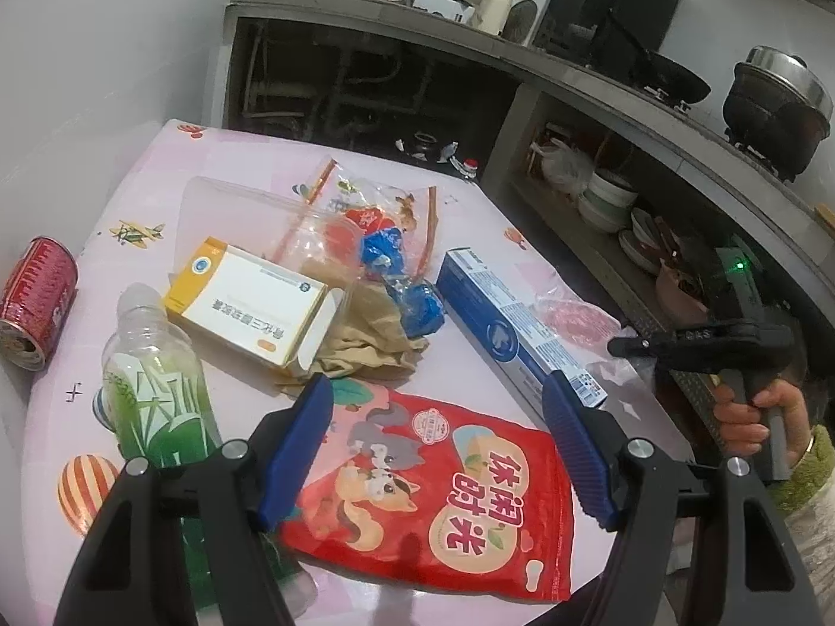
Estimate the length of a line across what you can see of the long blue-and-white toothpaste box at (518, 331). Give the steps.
True size ≈ 5.4 cm
Endpoints: (490, 356), (535, 317)
Size in pixels = √((535 − 490)² + (356 − 317)²) = 60 px
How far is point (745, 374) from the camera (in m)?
0.23
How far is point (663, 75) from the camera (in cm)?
77.1
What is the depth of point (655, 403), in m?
0.35
